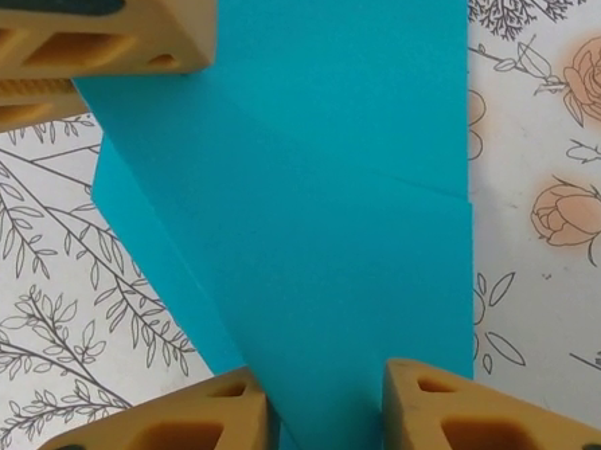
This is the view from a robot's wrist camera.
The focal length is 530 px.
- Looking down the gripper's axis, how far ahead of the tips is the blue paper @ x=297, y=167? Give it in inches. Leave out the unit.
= 1.0
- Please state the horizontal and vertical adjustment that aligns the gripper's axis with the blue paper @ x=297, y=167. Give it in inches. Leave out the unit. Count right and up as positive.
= -0.2, 1.3
